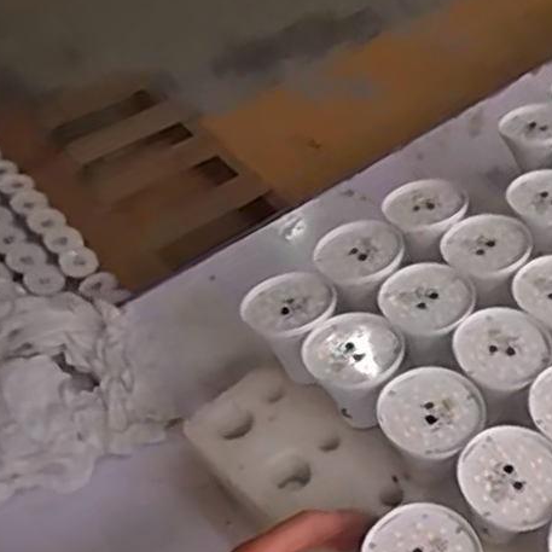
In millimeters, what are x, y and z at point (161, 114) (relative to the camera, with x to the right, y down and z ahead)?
(-257, -376, 2056)

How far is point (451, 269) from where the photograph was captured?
56.8 centimetres

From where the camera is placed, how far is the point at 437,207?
0.618m

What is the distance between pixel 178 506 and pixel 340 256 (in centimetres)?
25.5

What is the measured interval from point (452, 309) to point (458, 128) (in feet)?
1.516

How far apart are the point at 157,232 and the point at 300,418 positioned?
4.919 feet

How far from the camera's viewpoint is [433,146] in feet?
3.107

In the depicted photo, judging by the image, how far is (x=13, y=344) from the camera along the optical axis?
2.388 ft

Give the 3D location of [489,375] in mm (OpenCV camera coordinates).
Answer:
(138, 64, 507)

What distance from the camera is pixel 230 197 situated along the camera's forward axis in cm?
195.8

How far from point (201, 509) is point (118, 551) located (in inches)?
2.87

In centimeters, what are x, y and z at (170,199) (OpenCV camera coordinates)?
(-23.3, -17.2, 200.3)

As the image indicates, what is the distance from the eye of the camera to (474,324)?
1.750ft

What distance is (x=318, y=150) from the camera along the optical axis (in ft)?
6.761

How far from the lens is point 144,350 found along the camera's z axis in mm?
765

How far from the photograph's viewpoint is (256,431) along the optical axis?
575mm

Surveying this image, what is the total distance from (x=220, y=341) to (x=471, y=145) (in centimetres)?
37.3

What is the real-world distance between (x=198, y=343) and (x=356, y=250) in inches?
9.88
